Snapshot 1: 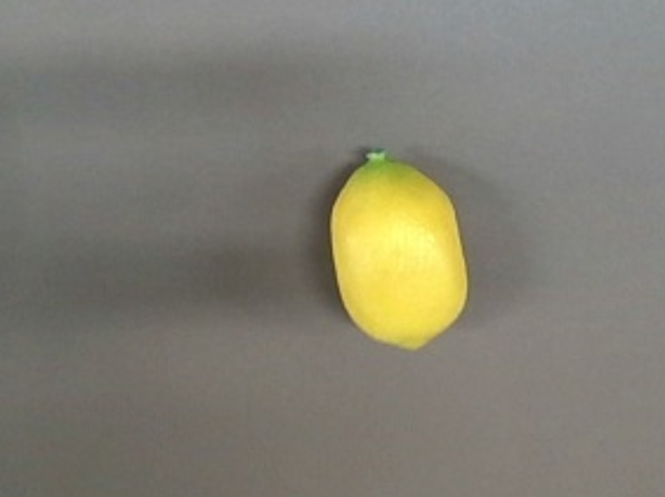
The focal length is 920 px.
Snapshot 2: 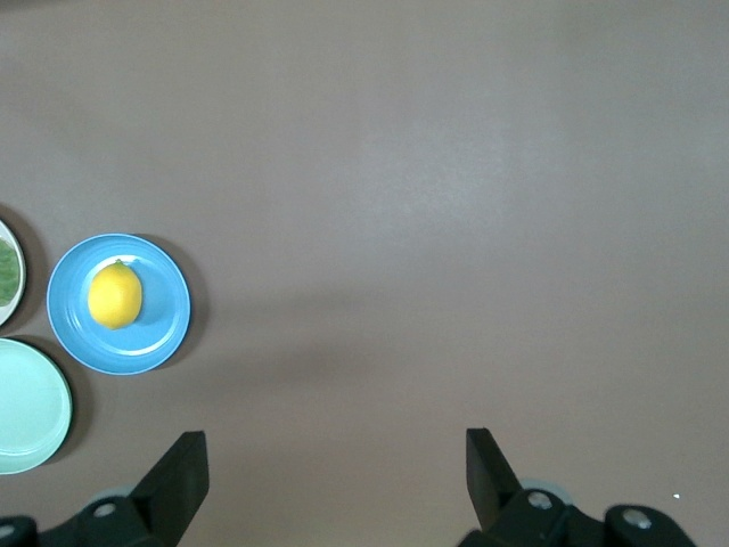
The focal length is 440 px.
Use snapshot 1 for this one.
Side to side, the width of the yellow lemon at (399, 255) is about 6.0 cm.
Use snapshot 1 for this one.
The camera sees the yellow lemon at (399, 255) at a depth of 40.0 cm.
